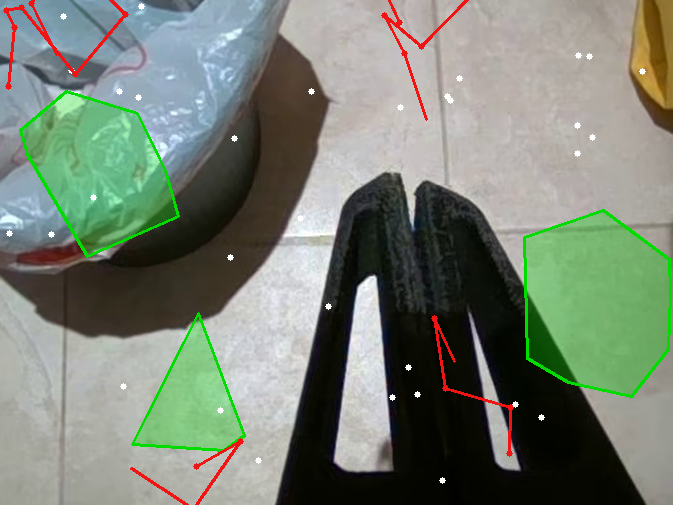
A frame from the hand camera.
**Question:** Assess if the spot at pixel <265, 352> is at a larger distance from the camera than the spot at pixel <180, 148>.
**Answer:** yes

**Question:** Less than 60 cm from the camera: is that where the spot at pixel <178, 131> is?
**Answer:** yes

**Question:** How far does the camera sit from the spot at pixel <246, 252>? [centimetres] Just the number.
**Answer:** 67.3

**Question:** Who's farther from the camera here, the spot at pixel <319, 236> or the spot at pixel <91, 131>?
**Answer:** spot at pixel <319, 236>

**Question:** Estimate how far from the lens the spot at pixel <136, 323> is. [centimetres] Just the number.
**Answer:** 66.6

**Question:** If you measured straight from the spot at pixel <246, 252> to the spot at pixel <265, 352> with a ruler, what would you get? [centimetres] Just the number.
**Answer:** 8.0

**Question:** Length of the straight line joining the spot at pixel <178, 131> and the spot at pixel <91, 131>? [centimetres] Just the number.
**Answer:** 4.5

